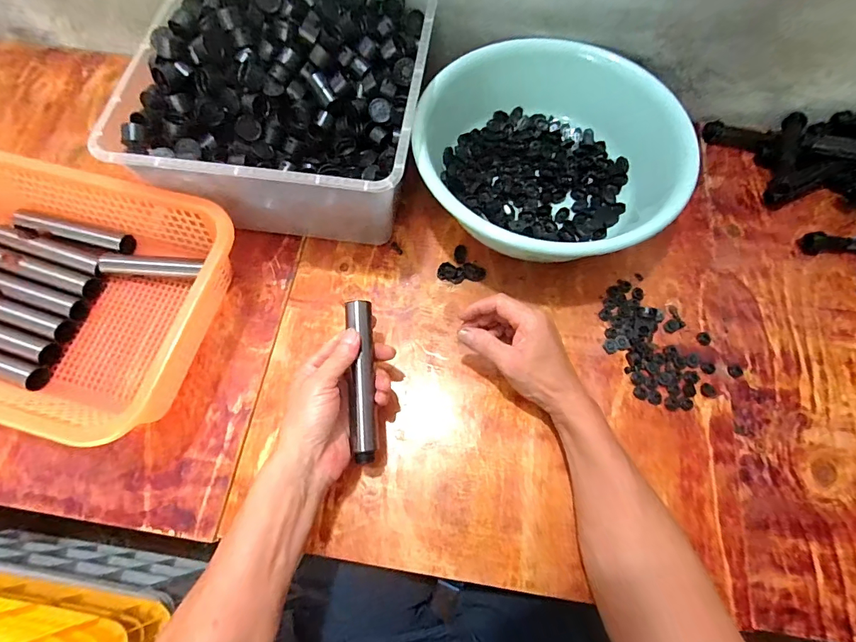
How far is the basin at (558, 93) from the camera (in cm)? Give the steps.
Opposite edges: (411, 150), (700, 150)
Actual size ≈ 34.3 cm
Size in the image = 700 - 411 = 289 px
Focal length ≈ 430 px
Distance = focal length * actual size / size in the image = 430 * 34.3 / 289 = 51.0 cm
